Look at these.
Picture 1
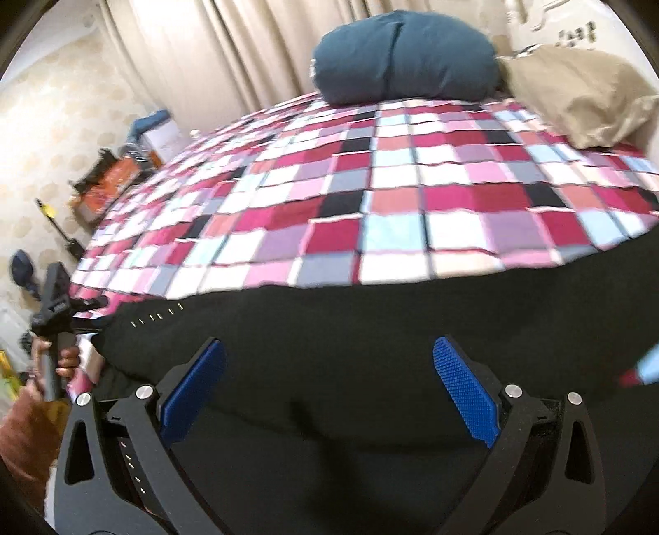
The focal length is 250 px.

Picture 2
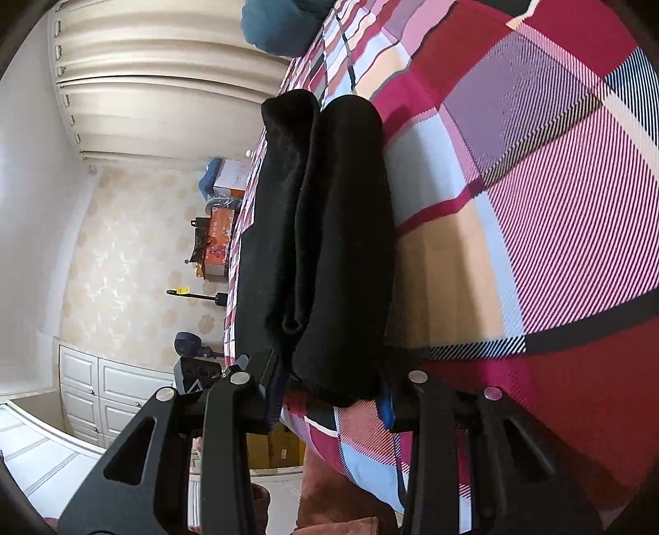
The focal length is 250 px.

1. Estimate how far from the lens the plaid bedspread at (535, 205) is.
about 6.2 cm
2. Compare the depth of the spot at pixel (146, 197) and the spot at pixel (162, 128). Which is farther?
the spot at pixel (146, 197)
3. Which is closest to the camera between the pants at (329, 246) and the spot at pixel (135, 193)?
the pants at (329, 246)
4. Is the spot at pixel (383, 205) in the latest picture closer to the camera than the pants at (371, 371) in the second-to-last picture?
yep
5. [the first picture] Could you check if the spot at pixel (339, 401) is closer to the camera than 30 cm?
yep
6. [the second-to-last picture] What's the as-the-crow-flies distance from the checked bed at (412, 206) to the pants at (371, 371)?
about 18.7 cm
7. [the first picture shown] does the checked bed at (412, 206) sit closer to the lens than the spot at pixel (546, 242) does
nope
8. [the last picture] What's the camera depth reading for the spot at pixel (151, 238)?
about 205.1 cm
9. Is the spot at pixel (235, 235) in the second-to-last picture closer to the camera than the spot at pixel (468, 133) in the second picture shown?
nope
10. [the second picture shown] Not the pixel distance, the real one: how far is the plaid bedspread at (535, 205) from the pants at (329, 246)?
about 8.1 cm
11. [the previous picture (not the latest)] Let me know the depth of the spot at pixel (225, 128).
about 104.0 cm
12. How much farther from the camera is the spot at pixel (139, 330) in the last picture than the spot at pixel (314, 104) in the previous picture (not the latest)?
101.9 cm
